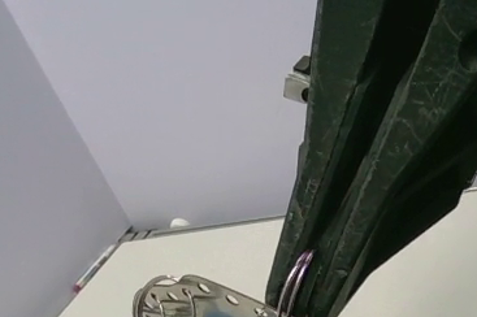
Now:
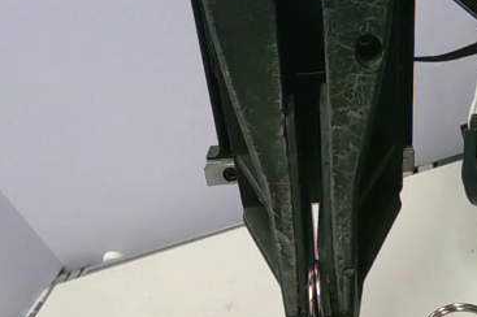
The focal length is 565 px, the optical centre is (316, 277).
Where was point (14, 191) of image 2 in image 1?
[97, 146]
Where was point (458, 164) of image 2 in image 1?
out of view
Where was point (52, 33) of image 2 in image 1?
out of view
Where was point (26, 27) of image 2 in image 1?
out of view
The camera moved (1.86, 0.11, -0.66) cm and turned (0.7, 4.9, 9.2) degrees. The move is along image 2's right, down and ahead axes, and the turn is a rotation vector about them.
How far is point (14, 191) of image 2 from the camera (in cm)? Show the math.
Same point in image 1: (97, 146)
Lens distortion: small
Without the rotation = (97, 146) rotated by (-0.7, -4.9, -9.2) degrees = (22, 190)
Shift in x = 22 - 14 = 8 px, too small to triangulate
Estimated depth ≈ 94.2 cm
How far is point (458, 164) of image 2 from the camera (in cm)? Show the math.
Same point in image 1: out of view, so can't triangulate
Estimated depth ≈ 75.2 cm
